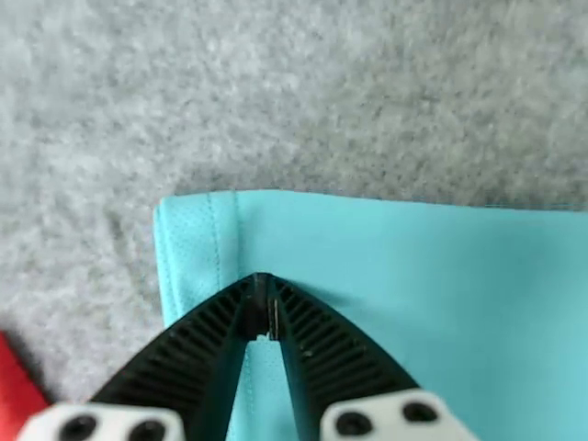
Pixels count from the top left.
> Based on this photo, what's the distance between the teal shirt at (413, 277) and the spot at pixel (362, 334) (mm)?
30 mm
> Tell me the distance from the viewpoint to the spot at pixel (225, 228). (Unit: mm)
110 mm
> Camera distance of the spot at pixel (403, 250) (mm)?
116 mm
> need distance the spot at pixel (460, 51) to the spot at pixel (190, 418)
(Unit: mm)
100 mm
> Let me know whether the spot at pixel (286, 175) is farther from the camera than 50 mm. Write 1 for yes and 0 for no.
1
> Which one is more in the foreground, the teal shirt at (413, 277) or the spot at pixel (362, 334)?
the spot at pixel (362, 334)
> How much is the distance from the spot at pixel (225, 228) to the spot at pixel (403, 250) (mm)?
50 mm
